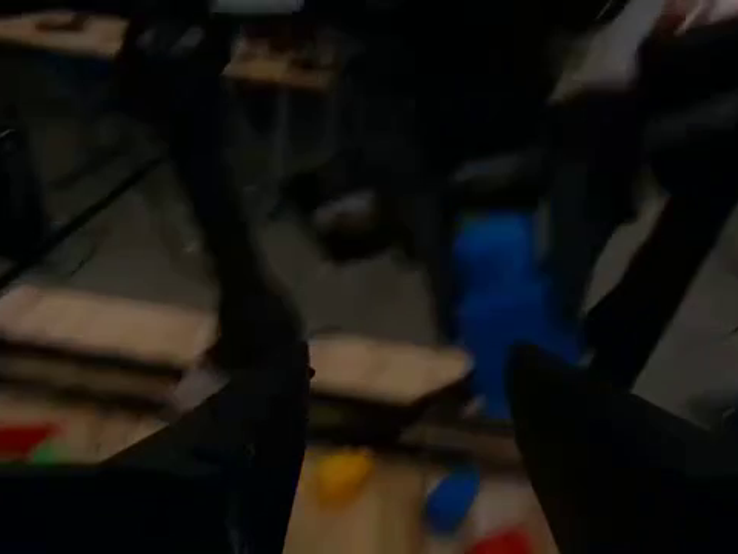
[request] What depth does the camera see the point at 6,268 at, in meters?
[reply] About 2.135m.
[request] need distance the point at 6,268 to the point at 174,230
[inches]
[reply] roughly 28.2in
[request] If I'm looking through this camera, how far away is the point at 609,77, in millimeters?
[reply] The camera is 158mm from the point at 609,77.
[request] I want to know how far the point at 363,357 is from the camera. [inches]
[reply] 26.8in or so.
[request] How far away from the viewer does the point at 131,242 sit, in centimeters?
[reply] Somewhere near 234.1cm.
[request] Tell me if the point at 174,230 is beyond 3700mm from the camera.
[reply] No
